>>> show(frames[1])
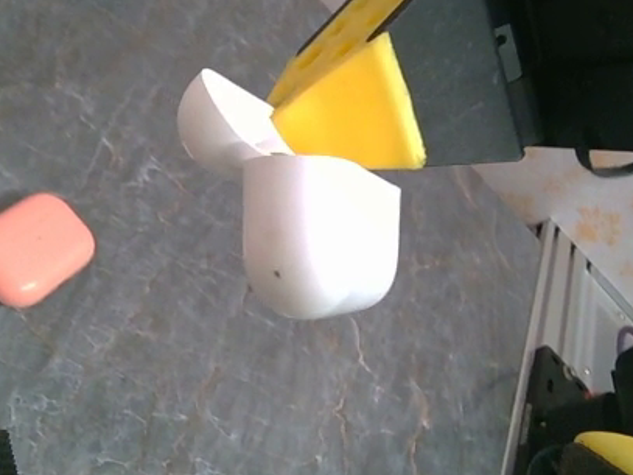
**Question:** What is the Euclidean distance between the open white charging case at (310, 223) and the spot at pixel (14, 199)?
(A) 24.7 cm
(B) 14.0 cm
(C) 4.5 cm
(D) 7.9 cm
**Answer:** A

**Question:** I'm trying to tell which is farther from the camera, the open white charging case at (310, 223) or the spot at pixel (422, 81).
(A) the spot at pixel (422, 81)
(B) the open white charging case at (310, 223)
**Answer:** A

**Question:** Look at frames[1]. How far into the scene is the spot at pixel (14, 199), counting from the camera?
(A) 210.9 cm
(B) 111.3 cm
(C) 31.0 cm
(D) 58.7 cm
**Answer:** C

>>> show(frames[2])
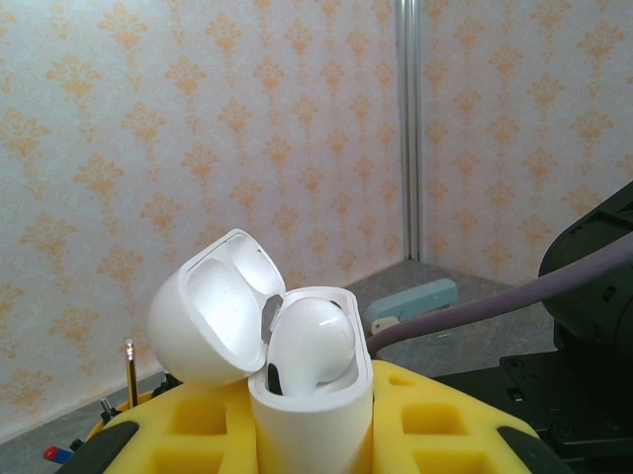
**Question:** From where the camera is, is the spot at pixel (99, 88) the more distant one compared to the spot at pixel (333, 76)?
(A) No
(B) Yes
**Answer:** A

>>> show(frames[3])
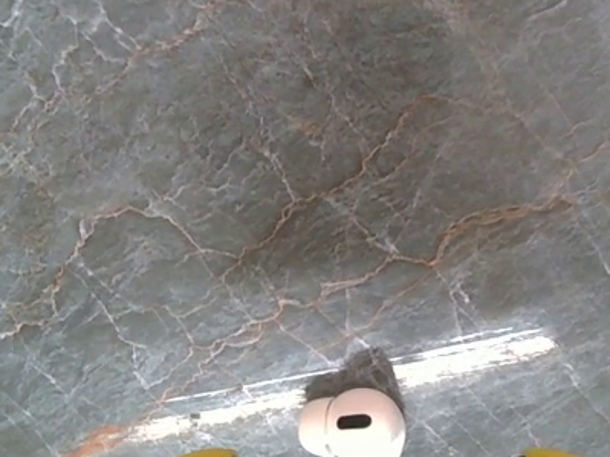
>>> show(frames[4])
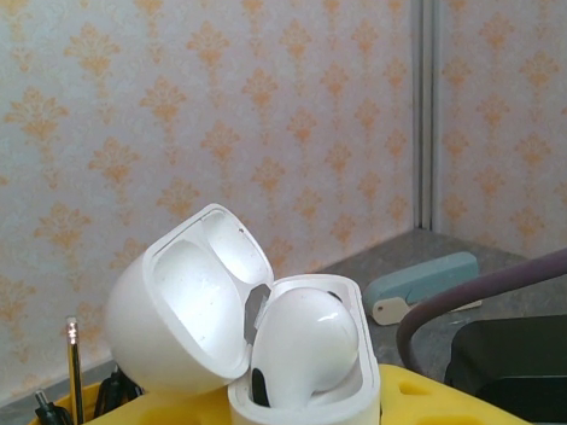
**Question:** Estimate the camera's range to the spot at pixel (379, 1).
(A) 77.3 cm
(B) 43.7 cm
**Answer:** A

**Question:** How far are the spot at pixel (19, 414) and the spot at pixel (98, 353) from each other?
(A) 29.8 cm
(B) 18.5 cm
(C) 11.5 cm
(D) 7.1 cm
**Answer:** C

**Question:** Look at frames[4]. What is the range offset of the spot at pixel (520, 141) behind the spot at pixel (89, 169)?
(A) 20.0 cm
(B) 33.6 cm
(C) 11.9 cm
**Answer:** A

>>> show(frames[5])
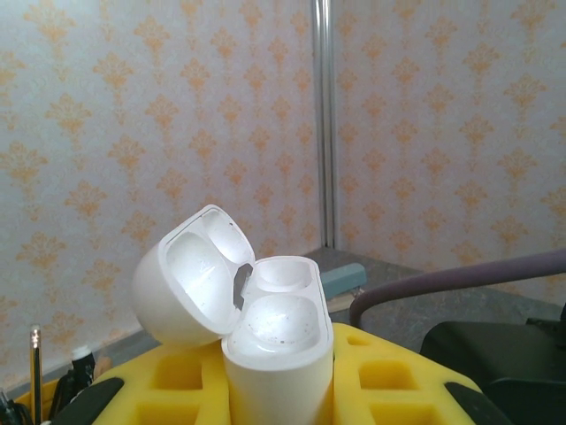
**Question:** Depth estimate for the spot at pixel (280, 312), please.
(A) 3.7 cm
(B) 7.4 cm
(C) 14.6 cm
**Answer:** B

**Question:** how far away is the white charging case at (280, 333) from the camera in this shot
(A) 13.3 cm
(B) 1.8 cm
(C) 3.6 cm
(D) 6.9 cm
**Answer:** D

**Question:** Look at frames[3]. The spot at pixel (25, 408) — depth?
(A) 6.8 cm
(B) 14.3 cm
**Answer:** B

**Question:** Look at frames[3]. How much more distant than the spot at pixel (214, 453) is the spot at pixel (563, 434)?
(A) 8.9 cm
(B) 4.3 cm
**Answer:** B

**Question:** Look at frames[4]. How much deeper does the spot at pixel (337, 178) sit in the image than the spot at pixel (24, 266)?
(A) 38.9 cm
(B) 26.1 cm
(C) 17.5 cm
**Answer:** B

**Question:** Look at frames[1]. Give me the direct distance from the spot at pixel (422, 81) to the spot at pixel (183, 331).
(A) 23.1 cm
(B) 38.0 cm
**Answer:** A

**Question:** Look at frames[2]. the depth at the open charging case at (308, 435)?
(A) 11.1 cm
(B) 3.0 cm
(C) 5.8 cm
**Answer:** C

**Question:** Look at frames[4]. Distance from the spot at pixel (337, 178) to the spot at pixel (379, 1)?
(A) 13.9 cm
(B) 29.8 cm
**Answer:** B

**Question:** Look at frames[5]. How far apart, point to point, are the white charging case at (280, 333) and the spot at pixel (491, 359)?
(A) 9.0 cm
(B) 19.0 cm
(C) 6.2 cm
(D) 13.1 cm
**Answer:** A

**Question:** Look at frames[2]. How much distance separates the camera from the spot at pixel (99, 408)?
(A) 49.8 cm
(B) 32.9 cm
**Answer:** A

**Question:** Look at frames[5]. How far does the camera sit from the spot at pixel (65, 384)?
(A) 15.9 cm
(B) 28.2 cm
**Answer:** B

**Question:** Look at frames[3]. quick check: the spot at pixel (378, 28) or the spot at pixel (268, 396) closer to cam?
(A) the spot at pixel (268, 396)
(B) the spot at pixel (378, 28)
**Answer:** B

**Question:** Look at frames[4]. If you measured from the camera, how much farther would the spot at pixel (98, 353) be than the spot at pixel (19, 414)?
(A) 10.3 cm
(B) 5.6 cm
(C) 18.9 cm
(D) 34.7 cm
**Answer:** A

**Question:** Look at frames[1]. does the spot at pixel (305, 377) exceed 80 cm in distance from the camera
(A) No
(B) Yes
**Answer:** A

